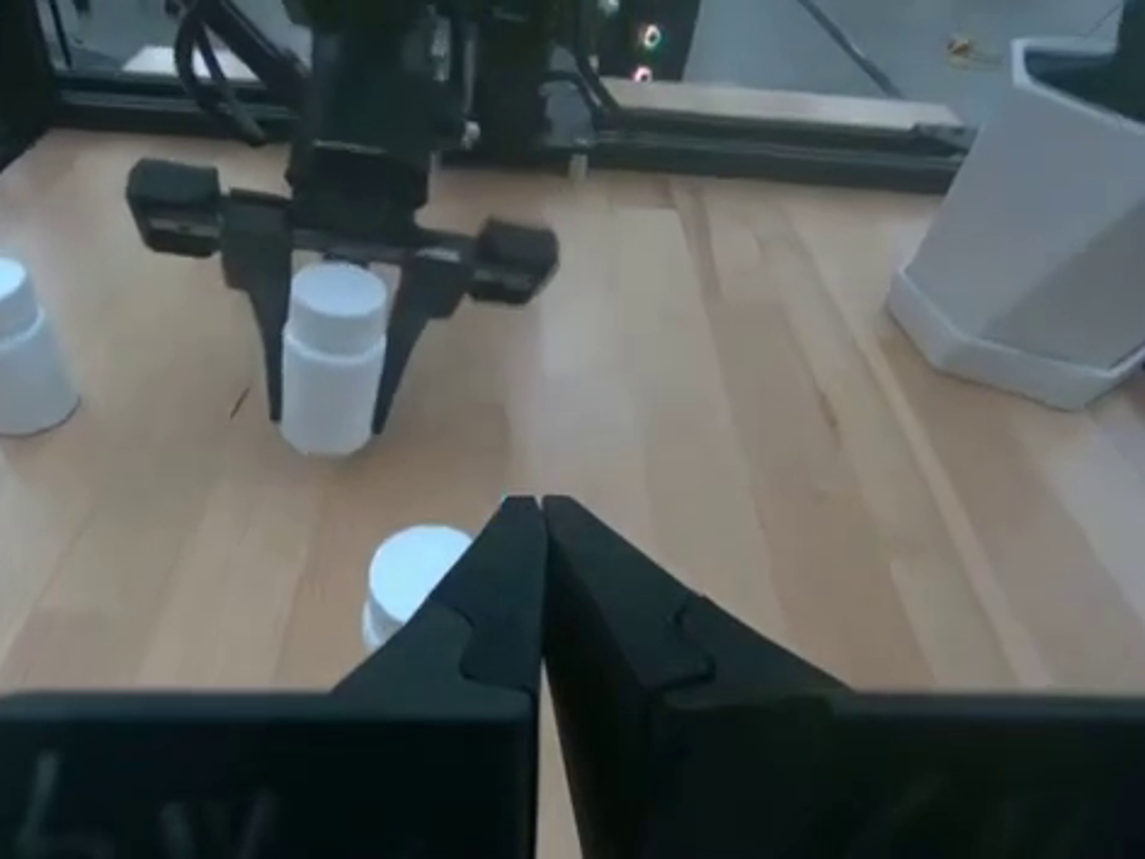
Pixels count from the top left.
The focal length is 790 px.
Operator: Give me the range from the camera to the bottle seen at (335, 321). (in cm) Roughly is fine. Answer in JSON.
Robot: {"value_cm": 28}
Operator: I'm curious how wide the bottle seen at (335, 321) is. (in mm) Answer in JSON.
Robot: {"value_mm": 38}
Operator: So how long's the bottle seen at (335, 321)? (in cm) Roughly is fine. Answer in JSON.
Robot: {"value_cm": 8}
